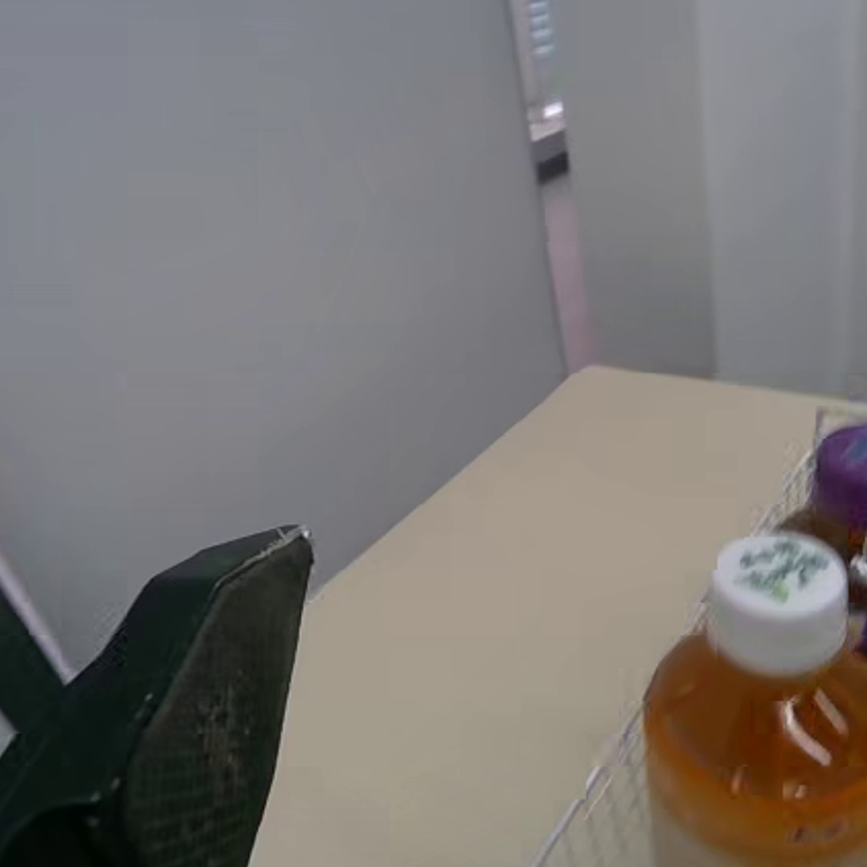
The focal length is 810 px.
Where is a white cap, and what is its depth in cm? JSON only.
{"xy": [777, 599], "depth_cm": 17.1}
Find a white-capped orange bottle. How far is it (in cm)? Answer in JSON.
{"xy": [773, 728], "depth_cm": 18.0}
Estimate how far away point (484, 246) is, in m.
0.887
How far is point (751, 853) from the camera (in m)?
0.189
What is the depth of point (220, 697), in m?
0.071
